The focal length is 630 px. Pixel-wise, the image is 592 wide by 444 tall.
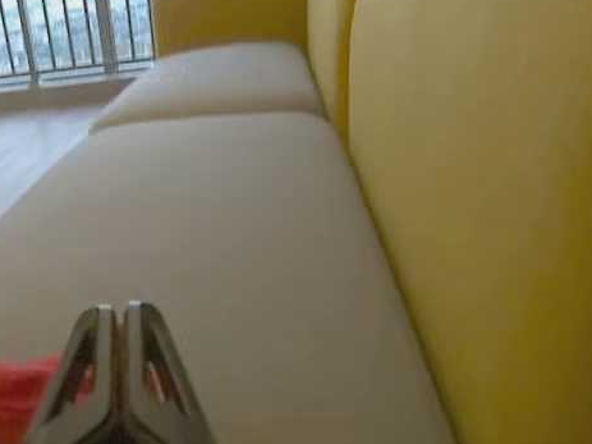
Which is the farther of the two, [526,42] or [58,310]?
[58,310]

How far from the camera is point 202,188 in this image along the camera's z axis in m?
0.960

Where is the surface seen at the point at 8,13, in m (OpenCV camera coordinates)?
(-1.511, -1.138, 3.177)

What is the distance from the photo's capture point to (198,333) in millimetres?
597

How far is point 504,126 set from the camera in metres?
0.479

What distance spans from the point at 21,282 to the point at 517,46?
537mm

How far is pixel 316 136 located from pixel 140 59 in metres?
2.399

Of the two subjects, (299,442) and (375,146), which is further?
(375,146)

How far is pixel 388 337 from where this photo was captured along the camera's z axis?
604 millimetres

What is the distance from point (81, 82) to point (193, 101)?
2064mm

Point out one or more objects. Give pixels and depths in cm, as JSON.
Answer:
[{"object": "grey sofa seat", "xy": [212, 219], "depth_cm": 84.4}]

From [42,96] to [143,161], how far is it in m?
2.488

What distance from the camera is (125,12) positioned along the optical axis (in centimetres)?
322.2

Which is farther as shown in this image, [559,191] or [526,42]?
[526,42]

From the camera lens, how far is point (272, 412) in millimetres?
503

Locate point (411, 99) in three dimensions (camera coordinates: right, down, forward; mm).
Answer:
(125, -139, 787)

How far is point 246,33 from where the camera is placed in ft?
7.632

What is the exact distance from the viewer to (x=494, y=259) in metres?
0.488
